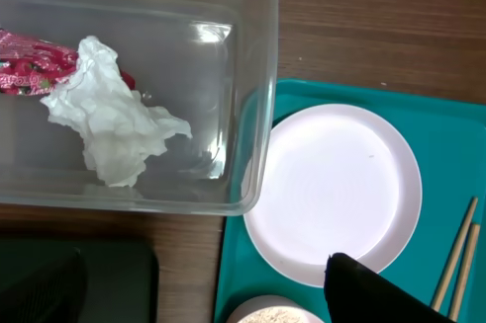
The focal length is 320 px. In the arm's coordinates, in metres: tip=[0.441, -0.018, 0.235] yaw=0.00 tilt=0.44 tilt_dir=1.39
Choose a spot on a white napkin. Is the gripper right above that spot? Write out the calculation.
White napkin: at (124, 129)
Going straight down, the gripper lands at: (187, 179)
Gap right in the image ≈ -0.056 m
Gap up in the image ≈ 0.048 m
Image right, in the arm's axes = (cos(yaw), sin(yaw)) = (cos(0.00), sin(0.00)) = (1.000, 0.000)
Image up, in the arm's axes = (-sin(yaw), cos(yaw)) = (0.000, 1.000)
Move = gap right × image right + gap up × image up = -0.056 × (1.000, 0.000) + 0.048 × (0.000, 1.000) = (-0.056, 0.048) m
Target = tip + move = (0.441, -0.018) + (-0.056, 0.048) = (0.385, 0.030) m
Distance to move = √((-0.056)² + 0.048²) = 0.074 m
Lined up (within 0.02 m)? 0.074 ≥ 0.02, so no
